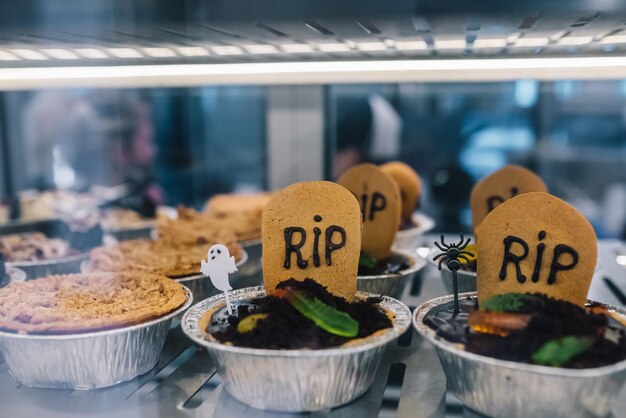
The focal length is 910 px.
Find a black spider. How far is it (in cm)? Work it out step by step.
Location: (453, 262)
Edge pixels: (456, 315), (460, 234)
Span in the image = sqrt((460 - 456)^2 + (315 - 234)^2) = 81 px
Physical span: about 4.4 cm
Distance = focal length * physical span / span in the image = 910 * 4.4 / 81 = 49.4 cm
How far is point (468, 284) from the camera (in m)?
0.592
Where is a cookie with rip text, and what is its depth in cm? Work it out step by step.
Location: (536, 249)
Edge pixels: (477, 247), (596, 252)
Span in the image = sqrt((596 - 477)^2 + (252 - 247)^2) = 119 px
Physical span: about 6.4 cm
Distance = focal length * physical span / span in the image = 910 * 6.4 / 119 = 48.9 cm
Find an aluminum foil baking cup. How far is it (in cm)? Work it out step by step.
Location: (295, 366)
Edge pixels: (183, 330), (377, 366)
Span in the image = sqrt((377 - 183)^2 + (366 - 330)^2) = 197 px
Physical span: about 9.9 cm
Distance = focal length * physical span / span in the image = 910 * 9.9 / 197 = 45.7 cm
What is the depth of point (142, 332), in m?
0.492
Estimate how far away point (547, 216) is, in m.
0.489
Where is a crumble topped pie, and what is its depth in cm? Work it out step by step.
Location: (154, 257)
Edge pixels: (90, 259), (240, 255)
Span in the image = sqrt((240 - 90)^2 + (259 - 255)^2) = 150 px
Physical span: about 10.6 cm
Distance = focal length * physical span / span in the image = 910 * 10.6 / 150 = 64.3 cm
